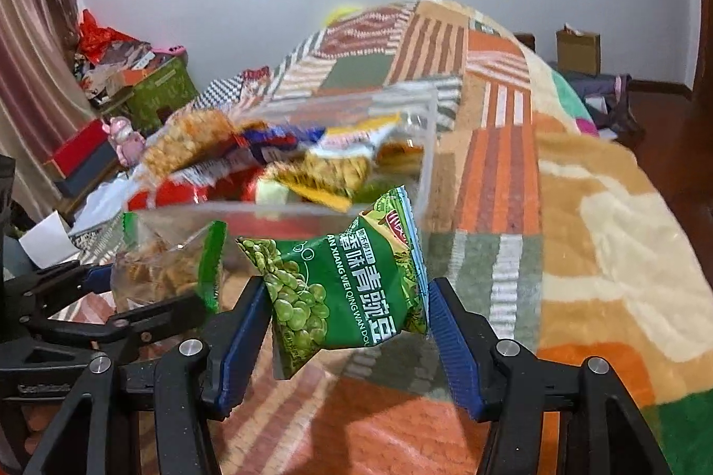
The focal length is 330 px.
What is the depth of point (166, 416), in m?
0.048
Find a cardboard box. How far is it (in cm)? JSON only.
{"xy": [579, 52], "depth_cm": 99.6}
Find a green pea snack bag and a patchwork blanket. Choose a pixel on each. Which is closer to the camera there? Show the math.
Green pea snack bag: at (351, 289), depth ~ 11.2 cm
Patchwork blanket: at (553, 237), depth ~ 19.4 cm
Compare the depths: 11.2 < 19.4
Closer to the camera: green pea snack bag
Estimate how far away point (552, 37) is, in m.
1.241
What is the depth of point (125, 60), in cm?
152.1
